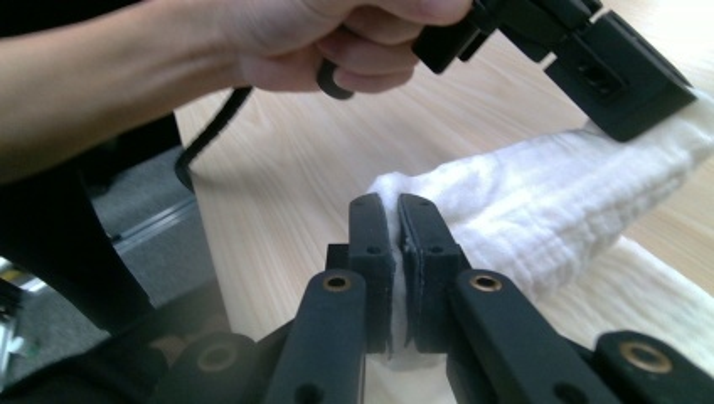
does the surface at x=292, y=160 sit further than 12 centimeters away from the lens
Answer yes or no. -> yes
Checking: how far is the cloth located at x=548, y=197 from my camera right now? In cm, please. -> ~12.1 centimeters
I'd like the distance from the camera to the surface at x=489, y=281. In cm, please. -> ~7.2 centimeters
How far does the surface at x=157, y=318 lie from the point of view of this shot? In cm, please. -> ~40.8 centimeters
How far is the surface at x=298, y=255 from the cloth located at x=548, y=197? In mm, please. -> ~145 millimeters
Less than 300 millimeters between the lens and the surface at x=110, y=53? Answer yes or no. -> yes
